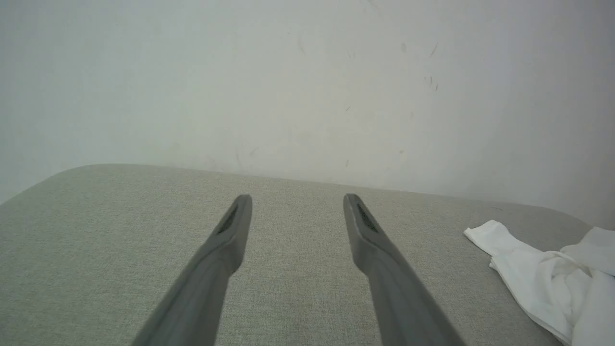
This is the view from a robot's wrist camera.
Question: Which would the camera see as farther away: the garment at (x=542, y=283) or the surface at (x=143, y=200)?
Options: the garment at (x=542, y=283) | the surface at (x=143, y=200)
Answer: the surface at (x=143, y=200)

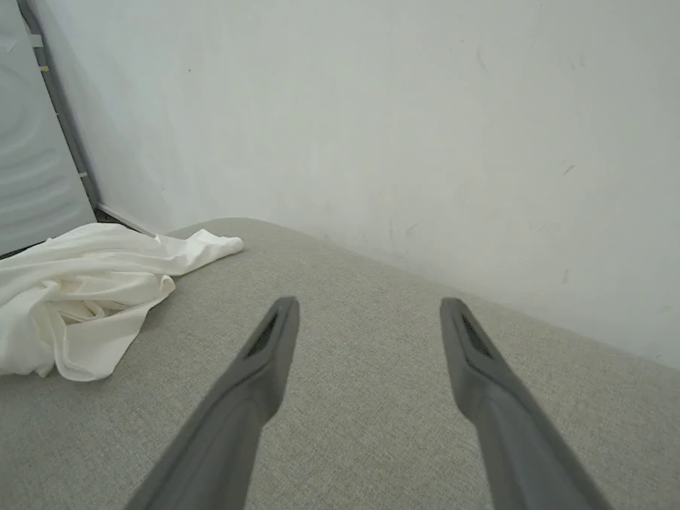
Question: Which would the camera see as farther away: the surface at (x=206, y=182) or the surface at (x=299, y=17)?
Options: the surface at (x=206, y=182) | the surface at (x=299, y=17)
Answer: the surface at (x=206, y=182)

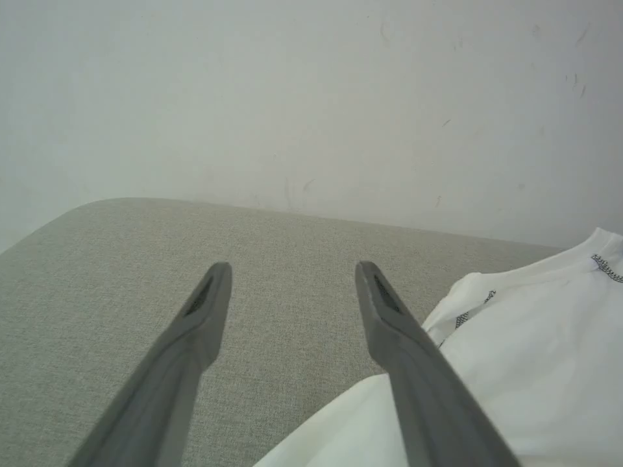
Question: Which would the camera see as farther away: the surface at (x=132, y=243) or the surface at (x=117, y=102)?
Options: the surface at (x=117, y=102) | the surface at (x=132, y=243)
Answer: the surface at (x=117, y=102)

